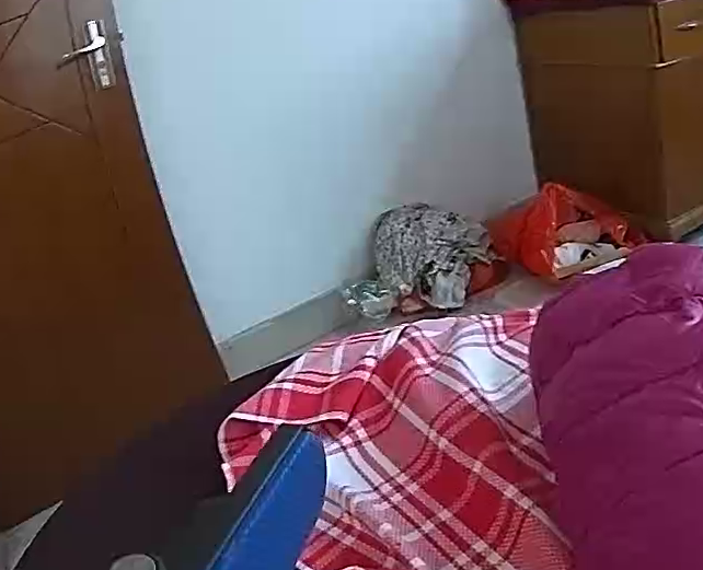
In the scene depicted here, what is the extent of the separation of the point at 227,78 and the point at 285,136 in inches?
9.40

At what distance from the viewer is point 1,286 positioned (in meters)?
1.511

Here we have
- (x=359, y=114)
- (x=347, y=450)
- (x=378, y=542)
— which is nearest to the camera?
(x=378, y=542)

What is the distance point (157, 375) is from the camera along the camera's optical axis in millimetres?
1723

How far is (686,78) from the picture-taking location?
64.67 inches

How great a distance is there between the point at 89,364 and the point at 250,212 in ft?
2.036

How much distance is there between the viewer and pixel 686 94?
1.658 meters

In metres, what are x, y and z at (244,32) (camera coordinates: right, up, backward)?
(-0.325, 0.678, -1.751)

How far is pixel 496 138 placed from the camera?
6.976 ft

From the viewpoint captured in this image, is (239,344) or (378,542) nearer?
(378,542)

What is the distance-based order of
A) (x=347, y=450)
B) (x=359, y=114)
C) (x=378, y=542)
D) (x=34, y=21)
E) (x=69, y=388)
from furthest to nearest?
(x=359, y=114) → (x=69, y=388) → (x=34, y=21) → (x=347, y=450) → (x=378, y=542)

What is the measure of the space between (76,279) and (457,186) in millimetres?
1206

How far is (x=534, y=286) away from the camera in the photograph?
6.105 feet

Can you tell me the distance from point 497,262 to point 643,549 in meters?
1.741

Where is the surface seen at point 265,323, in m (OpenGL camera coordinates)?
(-0.260, -0.114, -1.996)

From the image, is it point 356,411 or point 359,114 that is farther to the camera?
point 359,114

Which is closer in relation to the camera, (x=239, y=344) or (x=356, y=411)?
(x=356, y=411)

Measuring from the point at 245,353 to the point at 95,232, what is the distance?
56.6cm

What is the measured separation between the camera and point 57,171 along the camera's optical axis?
1508 mm

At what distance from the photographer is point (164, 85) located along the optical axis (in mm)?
1708

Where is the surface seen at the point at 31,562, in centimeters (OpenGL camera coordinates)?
(-28.0, -22.3, -47.8)

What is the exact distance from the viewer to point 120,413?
5.598 feet

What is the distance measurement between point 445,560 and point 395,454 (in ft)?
0.378
